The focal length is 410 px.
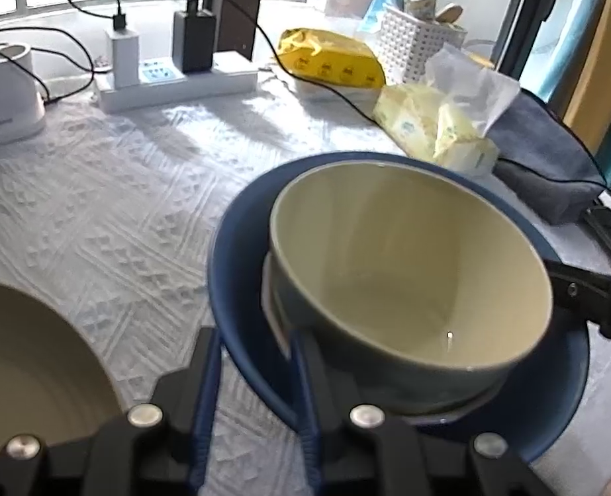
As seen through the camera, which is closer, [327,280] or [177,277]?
[327,280]

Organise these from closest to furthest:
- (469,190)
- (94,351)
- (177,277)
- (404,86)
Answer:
(94,351)
(469,190)
(177,277)
(404,86)

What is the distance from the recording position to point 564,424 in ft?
0.376

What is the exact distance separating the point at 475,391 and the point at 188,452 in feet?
0.304

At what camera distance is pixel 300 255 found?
175mm

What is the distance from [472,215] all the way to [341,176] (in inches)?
2.68

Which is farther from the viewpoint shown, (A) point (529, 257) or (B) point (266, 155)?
(B) point (266, 155)

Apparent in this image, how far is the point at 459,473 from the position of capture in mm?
68

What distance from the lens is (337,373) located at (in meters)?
0.097

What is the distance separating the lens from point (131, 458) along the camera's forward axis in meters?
0.062

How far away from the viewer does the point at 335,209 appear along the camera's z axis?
7.33 inches

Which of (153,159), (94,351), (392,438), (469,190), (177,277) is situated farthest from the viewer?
(153,159)

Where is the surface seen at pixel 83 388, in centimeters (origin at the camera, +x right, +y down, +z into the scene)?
(-9.5, 6.3, 15.1)

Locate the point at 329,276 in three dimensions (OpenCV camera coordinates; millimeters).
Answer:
(12, 13, 195)

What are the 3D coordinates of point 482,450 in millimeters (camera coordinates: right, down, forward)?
(36, 40, 68)

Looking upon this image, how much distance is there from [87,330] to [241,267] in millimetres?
116

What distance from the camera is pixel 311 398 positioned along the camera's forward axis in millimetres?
85

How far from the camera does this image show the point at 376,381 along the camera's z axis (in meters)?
0.116

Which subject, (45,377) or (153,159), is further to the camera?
(153,159)

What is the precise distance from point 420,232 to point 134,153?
0.816 feet

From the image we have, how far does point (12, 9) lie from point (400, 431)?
204.7 centimetres

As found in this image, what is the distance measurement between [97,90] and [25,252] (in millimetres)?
216

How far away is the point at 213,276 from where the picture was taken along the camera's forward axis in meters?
0.133
